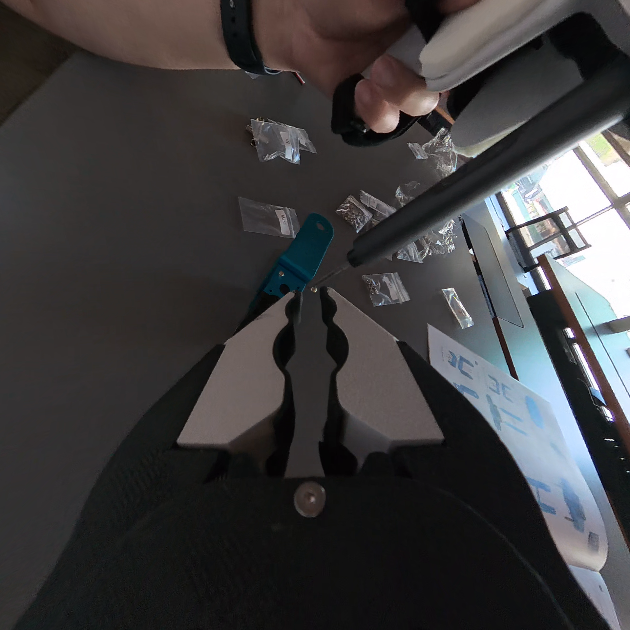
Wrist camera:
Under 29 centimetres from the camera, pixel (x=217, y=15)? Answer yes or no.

yes

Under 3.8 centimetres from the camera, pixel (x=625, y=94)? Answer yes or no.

no

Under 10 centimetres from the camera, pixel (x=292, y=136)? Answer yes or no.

no

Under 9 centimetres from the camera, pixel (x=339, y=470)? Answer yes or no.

no

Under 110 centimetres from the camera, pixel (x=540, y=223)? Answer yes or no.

no

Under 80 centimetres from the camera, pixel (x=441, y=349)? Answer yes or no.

yes

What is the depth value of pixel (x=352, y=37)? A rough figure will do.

15 centimetres

